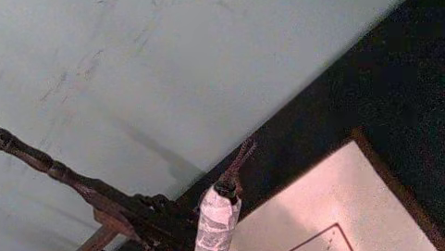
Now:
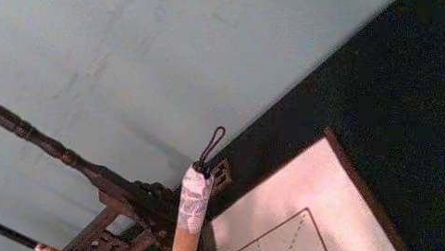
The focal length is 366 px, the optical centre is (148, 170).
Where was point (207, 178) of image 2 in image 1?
[234, 203]
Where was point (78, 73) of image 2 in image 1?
[66, 72]
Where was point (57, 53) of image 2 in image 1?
[42, 49]
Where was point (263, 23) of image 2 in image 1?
[275, 11]
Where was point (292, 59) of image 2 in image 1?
[308, 52]
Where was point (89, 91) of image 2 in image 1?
[79, 92]
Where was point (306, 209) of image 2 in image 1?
[336, 225]
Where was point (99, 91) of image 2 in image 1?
[91, 92]
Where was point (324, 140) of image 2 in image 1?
[352, 143]
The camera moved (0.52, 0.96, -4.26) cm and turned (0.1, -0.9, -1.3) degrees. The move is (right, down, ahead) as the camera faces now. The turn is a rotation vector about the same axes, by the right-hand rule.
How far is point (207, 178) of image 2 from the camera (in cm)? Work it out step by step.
Match in image 1: (234, 203)
Lens distortion: small
With the camera's turn undone = (234, 203) rotated by (-0.1, 0.9, 1.3) degrees = (239, 206)
Parallax in x = 239 - 207 = 32 px
Pixels from centre = 239 - 148 = 91 px
Depth = (focal length * move right - pixels from centre * move ahead) / parallax = (366 * 0.52 - 91 * (-4.26)) / 32 = (190.32 - (-387.66)) / 32 = 577.98 / 32 = 18.1 cm
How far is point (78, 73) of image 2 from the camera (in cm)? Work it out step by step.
Match in image 1: (66, 72)
Lens distortion: small
With the camera's turn undone = (66, 72) rotated by (-0.1, 0.9, 1.3) degrees = (74, 71)
Parallax in x = 74 - 78 = -4 px, too small to triangulate
Depth by eye ~ 37.6 cm
